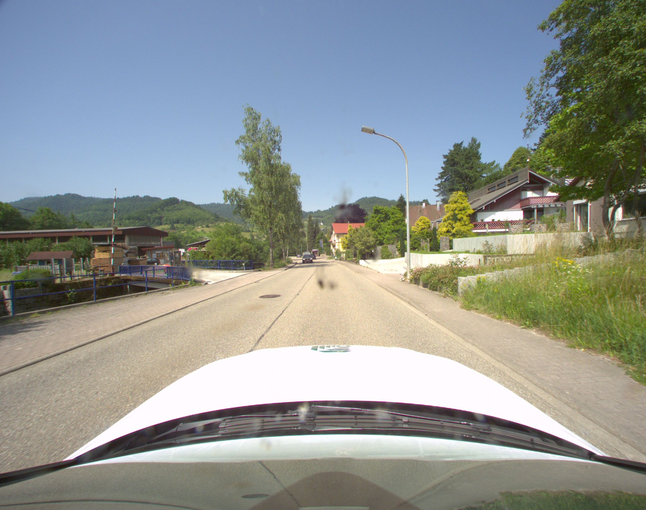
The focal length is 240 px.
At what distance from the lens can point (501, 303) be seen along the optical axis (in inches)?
213

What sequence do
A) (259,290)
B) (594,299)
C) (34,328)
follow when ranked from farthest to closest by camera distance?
1. (259,290)
2. (34,328)
3. (594,299)

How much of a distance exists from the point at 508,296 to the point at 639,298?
2.03 m

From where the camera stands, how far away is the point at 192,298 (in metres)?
9.63

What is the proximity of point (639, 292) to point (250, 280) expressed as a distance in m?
16.2

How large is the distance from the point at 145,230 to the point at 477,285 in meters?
85.5

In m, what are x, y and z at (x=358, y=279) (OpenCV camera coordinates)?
(1.89, 1.56, 14.64)

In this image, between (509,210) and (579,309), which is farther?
(509,210)

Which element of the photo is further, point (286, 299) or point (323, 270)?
point (323, 270)

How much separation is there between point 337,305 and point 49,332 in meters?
6.94

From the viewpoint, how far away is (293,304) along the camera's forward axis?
7.31m

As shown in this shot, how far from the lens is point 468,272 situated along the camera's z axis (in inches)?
342

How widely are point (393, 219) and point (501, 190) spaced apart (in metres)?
14.3

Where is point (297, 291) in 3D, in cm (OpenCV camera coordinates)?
(-125, 158, 1022)

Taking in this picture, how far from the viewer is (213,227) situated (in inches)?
1568

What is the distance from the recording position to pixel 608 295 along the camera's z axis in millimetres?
3946

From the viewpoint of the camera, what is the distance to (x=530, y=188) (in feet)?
98.9

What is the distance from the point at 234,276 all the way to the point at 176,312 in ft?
40.9

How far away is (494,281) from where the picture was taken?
6.33 metres

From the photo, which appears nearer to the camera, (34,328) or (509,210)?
(34,328)

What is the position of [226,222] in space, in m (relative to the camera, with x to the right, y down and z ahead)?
(-17.16, -5.31, 41.17)

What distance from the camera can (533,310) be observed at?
177 inches

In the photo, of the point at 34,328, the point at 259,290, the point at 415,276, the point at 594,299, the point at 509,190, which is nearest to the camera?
the point at 594,299
